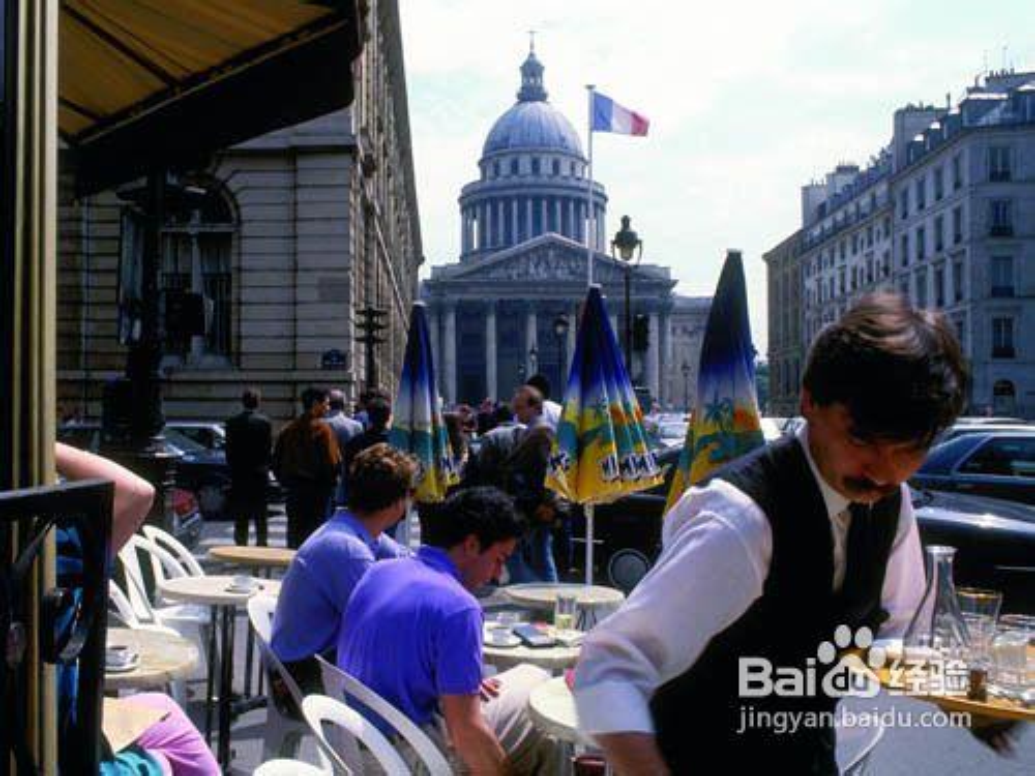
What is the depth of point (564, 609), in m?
4.62
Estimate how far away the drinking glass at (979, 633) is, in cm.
313.9
